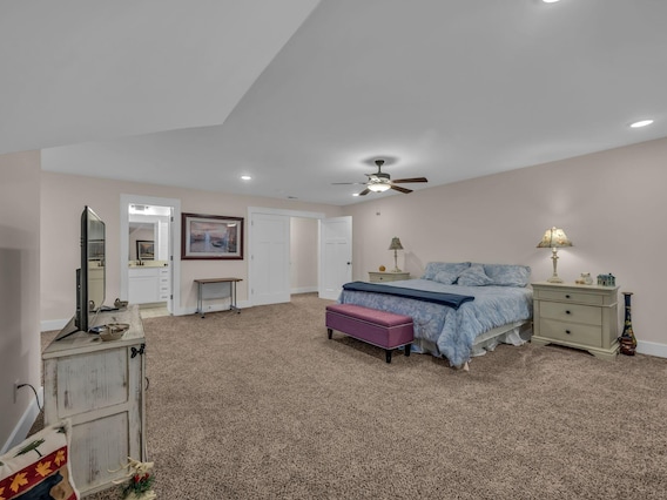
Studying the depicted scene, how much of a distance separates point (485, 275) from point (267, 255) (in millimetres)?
4148

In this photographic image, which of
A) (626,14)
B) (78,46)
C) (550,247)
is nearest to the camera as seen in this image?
(78,46)

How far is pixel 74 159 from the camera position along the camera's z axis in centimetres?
372

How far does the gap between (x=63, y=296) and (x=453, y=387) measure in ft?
17.5

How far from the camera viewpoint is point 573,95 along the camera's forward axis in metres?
2.37

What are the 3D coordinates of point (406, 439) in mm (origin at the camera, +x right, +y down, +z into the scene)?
(442, 1153, 1858)

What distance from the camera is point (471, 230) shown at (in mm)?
5011

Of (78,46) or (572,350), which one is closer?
(78,46)

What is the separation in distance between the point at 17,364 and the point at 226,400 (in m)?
1.28

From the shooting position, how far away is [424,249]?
5763mm

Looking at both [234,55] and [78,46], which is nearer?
[78,46]

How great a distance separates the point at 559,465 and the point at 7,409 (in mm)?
2988

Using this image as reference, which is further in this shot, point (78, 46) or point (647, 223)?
point (647, 223)

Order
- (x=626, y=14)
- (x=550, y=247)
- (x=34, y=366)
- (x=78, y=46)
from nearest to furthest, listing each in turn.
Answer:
(x=78, y=46) < (x=626, y=14) < (x=34, y=366) < (x=550, y=247)

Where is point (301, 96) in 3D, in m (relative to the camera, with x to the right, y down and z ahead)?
(-0.25, -1.16, 2.30)

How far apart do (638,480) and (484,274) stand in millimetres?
3140

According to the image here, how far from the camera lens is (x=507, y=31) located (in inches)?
65.5

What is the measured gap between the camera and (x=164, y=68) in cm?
102

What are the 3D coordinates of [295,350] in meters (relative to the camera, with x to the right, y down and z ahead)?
(-0.44, 1.15, 3.46)

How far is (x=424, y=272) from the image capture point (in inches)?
214

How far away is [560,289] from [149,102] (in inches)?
165

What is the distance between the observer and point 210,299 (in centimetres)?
562

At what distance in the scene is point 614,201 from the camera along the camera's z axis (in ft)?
11.8
